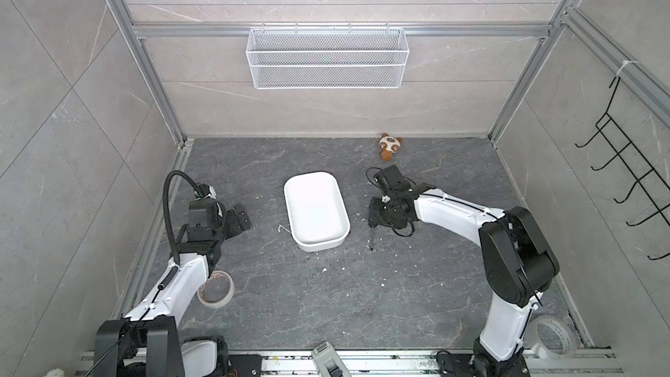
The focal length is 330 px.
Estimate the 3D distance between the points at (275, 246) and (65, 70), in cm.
65.2
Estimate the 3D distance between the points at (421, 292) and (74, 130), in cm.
93.1
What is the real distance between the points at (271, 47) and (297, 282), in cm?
68.3
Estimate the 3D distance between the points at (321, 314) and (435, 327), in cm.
28.5
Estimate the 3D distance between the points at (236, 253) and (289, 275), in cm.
16.7
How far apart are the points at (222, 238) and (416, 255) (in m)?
0.534
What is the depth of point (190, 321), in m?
0.825
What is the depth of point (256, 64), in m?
0.894
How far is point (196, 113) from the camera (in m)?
1.180
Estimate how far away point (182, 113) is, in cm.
118.6
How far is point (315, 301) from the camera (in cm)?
85.5
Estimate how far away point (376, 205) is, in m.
0.882
